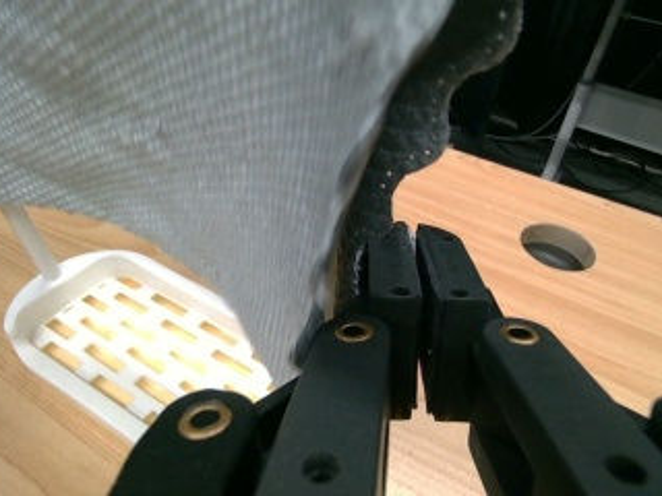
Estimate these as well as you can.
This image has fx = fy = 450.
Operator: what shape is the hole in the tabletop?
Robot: The hole is round.
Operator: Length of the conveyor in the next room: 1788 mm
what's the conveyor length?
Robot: The conveyor is 1788 mm long.
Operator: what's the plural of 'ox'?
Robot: Oxen
Operator: How far into the scene is the tray at 112,333, counting from the camera? Measure in inches. Digits only.
Robot: 8.5
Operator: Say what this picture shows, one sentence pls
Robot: A close-up from a black robot-style gripper with a grey cloth at its jaws, above a wooden table with a white slotted tray.
Operator: Find the real distance, not the image one, between the tray at 112,333 and the spot at pixel 187,308. Measure in inches. Digits only.
Robot: 1.3
Operator: Which is closest to the camera between the spot at pixel 38,397 and the spot at pixel 636,87?
Robot: spot at pixel 38,397
Operator: Relative to the camera, is the spot at pixel 437,393 nearer than the spot at pixel 137,344?
Robot: yes
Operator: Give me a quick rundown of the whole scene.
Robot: A black gripper reaches over a light wood tabletop, with a grey textured cloth hanging in front of the camera. A white slotted basket-like tray sits on the table at the lower left. The tabletop has a round hole on the right, and the background behind it is dark with some cables and a metal frame.
